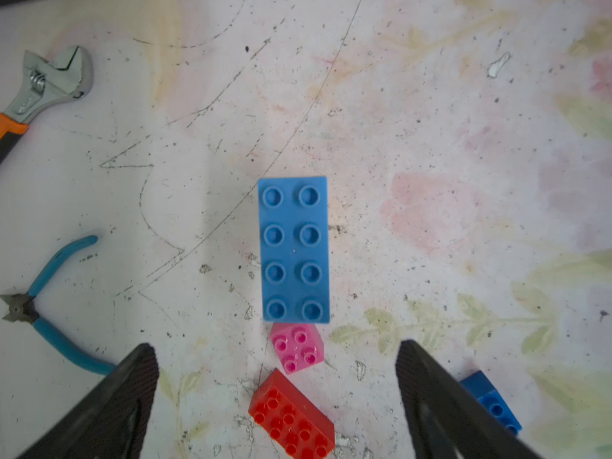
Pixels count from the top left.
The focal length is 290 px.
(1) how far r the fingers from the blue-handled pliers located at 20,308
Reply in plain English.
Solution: Straight-line range from the fingertips to the blue-handled pliers located at 20,308: 29.1 centimeters.
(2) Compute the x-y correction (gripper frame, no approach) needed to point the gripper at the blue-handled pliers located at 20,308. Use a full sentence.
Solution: The gripper should go 23.4 centimeters to the left and 11.6 centimeters down.
